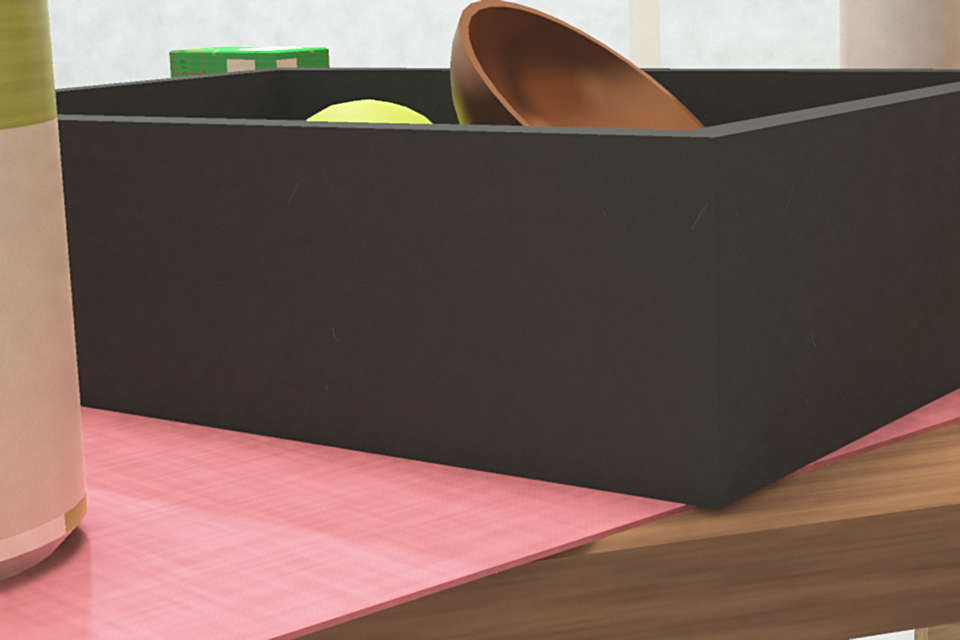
| measured depth of the point at (405,249) | 16.3 in |
| nearest to cam (the point at (873,319)|the point at (814,61)) | the point at (873,319) |
| viewer distance to the point at (312,34) | 162.4 in |
